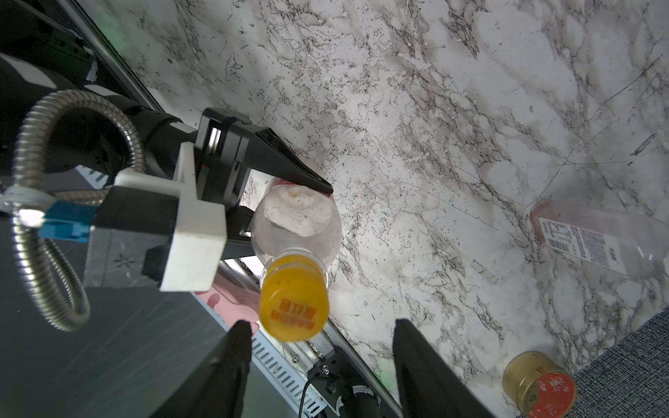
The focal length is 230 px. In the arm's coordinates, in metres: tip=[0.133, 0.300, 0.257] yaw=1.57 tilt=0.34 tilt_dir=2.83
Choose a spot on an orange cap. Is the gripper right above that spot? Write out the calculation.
Orange cap: pixel (294, 311)
Spot straight below the gripper: (327, 336)
Offset right in the image ≈ -0.014 m
Offset up in the image ≈ 0.011 m
Image right, in the arm's axes = (cos(yaw), sin(yaw)) = (cos(1.57), sin(1.57)) = (0.001, 1.000)
Image up, in the arm's axes = (-sin(yaw), cos(yaw)) = (-1.000, 0.001)
Move = offset right × image right + offset up × image up = -0.014 × (0.001, 1.000) + 0.011 × (-1.000, 0.001) = (-0.011, -0.014) m
Goal = tip + move = (0.133, 0.300) + (-0.011, -0.014) = (0.122, 0.286) m
Distance to move = √((-0.011)² + (-0.014)²) = 0.018 m
Lined up (within 0.02 m)? 0.018 < 0.02, so yes
